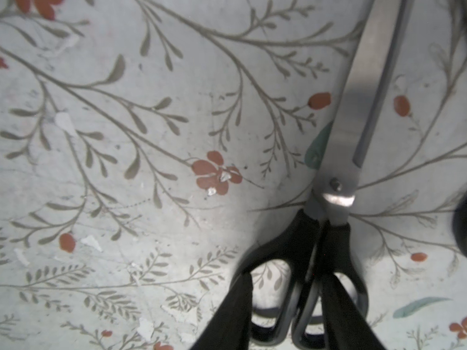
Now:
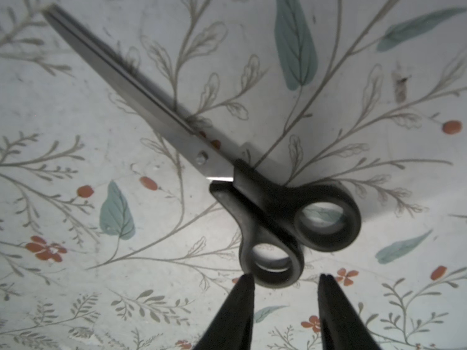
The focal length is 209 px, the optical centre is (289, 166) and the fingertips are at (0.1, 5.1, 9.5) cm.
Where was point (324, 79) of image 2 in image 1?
out of view
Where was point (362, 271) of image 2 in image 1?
out of view
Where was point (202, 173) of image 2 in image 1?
out of view
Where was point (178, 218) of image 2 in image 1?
[405, 160]
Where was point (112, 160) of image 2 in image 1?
[380, 65]
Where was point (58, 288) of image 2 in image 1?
[195, 232]
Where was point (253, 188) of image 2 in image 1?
out of view
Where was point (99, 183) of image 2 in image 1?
[343, 93]
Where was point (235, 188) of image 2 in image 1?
out of view
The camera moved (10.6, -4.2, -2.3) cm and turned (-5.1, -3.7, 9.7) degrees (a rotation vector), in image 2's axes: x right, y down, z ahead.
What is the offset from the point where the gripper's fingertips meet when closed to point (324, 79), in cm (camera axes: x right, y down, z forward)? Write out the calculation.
In image 1: out of view, so can't triangulate
Depth ≈ 7.7 cm
Right of the camera ≈ 1.3 cm
Down from the camera ≈ -2.9 cm
Offset = (right, down, depth) − fingertips = (1.3, -2.9, 7.7) − (0.1, 5.1, 9.5) = (1.2, -8.0, -1.8) cm
Would the fingertips close on that exact spot? no
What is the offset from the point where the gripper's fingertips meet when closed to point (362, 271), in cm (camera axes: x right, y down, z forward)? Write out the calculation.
In image 1: out of view, so can't triangulate
Depth ≈ 12.2 cm
Right of the camera ≈ 4.3 cm
Down from the camera ≈ 5.7 cm
Offset = (right, down, depth) − fingertips = (4.3, 5.7, 12.2) − (0.1, 5.1, 9.5) = (4.2, 0.6, 2.7) cm
Would the fingertips close on that exact spot? no
